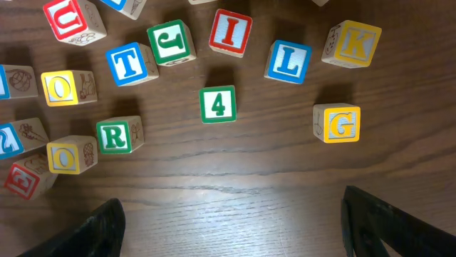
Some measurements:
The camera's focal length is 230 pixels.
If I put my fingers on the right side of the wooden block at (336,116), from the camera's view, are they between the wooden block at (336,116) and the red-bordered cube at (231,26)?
no
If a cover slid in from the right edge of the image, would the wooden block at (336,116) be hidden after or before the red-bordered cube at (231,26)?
before
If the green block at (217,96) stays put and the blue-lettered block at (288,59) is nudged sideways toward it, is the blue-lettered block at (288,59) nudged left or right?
left
